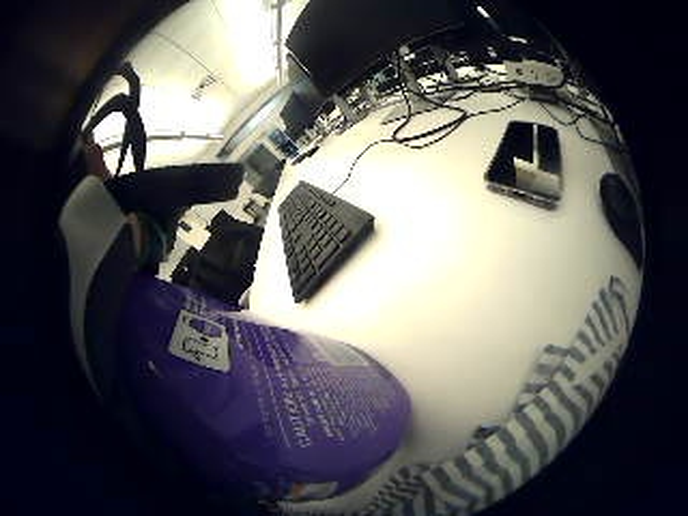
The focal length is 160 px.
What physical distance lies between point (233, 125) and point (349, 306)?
471.3 centimetres

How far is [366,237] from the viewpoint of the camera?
181mm

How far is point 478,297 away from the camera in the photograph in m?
0.08

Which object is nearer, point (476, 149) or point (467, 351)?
point (467, 351)

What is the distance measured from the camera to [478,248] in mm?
98

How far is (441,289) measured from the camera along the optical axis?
103 mm

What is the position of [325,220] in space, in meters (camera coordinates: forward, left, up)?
(0.233, 0.034, 0.041)

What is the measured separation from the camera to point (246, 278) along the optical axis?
3.582 feet

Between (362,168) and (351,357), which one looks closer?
(351,357)

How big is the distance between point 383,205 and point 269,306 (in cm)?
23.3

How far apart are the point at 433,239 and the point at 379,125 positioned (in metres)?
0.41

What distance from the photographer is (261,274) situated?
0.33 meters

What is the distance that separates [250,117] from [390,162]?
4.37 m

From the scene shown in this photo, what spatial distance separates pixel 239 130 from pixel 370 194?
14.996 ft

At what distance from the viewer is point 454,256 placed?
108 mm

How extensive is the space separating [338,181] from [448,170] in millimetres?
210

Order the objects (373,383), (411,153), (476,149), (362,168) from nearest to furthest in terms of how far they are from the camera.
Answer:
(373,383) < (476,149) < (411,153) < (362,168)

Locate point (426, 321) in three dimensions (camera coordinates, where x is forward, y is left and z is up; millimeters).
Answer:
(98, -53, -50)

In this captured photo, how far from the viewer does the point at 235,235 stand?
1.12 m

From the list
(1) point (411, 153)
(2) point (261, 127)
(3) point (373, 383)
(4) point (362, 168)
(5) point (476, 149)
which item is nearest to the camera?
(3) point (373, 383)

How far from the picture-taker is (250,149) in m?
3.22

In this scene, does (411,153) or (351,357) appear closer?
(351,357)

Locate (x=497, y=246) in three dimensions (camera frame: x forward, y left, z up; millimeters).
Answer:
(88, -104, 2)
